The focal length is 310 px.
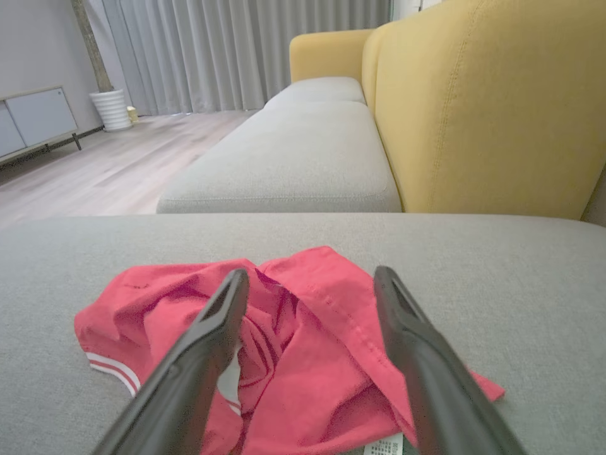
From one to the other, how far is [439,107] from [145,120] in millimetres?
3999

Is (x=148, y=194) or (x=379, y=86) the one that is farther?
(x=148, y=194)

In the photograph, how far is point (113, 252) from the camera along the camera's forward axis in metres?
0.43

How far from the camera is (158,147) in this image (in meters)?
2.54

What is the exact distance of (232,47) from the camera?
3.56m

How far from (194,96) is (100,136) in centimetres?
122.3

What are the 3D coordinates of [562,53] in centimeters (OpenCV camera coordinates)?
(37.0, -24.9, 44.2)

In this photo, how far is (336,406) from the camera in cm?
19.7

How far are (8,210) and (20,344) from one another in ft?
6.18

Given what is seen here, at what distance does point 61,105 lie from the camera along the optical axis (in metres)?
2.49

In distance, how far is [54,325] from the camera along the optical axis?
311 mm

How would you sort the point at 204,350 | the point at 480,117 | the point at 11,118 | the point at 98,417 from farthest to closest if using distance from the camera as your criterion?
the point at 11,118 > the point at 480,117 > the point at 98,417 > the point at 204,350

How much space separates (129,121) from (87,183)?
1.81m

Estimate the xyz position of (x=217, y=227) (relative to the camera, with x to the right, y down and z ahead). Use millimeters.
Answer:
(-129, 1, 473)

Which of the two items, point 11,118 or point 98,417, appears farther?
point 11,118

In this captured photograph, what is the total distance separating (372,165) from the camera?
769 mm

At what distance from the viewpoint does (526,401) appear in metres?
0.21

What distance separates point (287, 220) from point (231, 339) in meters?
0.40

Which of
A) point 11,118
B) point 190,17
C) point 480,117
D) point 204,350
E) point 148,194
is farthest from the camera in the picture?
point 190,17

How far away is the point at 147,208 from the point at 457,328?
1.56 m

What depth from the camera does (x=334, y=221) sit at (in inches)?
18.64

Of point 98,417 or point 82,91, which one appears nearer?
point 98,417

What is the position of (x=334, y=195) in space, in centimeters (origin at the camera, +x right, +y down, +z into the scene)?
(6.6, -6.6, 66.0)
